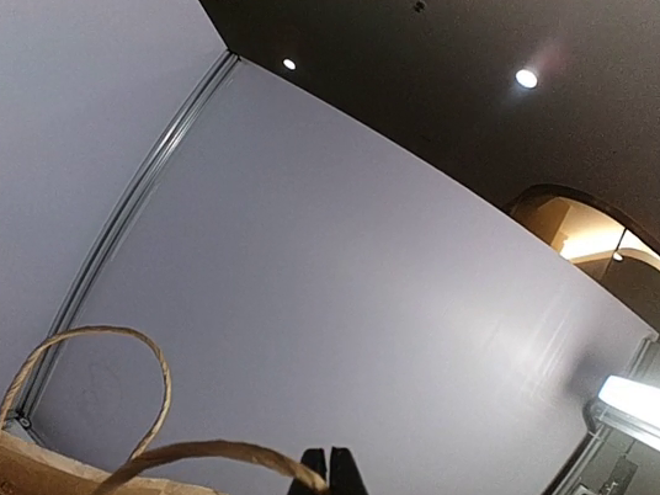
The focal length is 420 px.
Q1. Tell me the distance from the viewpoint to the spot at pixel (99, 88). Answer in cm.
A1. 55.9 cm

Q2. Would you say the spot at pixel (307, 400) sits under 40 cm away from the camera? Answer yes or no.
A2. no

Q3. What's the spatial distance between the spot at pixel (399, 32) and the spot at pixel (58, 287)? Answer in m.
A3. 1.972 m

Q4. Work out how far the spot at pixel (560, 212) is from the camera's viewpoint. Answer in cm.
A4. 263.5 cm

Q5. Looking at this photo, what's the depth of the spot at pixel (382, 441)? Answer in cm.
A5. 69.2 cm

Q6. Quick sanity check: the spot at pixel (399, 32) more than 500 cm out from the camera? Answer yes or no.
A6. no

